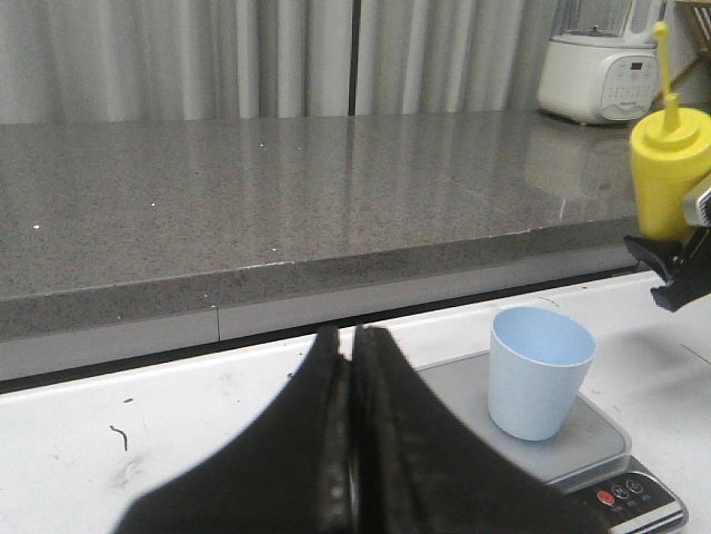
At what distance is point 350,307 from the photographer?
616 mm

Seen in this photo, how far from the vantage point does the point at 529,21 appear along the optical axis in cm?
128.3

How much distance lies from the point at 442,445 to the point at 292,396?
27 millimetres

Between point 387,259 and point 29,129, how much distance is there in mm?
713

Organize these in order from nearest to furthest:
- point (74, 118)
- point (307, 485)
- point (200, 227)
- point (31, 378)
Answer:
point (307, 485)
point (31, 378)
point (200, 227)
point (74, 118)

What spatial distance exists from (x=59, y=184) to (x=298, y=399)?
73.6 centimetres

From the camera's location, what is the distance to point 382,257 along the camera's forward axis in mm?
593

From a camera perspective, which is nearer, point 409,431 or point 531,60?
point 409,431

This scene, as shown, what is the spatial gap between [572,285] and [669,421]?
25.6cm

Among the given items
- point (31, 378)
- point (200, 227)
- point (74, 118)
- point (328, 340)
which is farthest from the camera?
point (74, 118)

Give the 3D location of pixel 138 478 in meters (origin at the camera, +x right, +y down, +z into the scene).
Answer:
(-0.168, 0.182, 0.423)

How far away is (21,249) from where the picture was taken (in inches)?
21.52

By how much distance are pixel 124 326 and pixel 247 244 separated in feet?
0.471

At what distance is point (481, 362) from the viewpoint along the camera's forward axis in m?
0.516

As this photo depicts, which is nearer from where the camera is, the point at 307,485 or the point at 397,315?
the point at 307,485

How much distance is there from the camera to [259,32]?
1087 millimetres

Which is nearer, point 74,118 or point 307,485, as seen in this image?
point 307,485

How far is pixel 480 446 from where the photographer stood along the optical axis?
72mm

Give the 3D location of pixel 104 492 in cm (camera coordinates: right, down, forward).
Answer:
(-18.8, 18.6, 41.0)

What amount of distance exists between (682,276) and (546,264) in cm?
24.7

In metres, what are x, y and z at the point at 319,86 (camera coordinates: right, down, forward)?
(-0.080, -0.336, 1.175)

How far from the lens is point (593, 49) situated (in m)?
1.129

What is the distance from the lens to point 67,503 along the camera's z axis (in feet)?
1.311
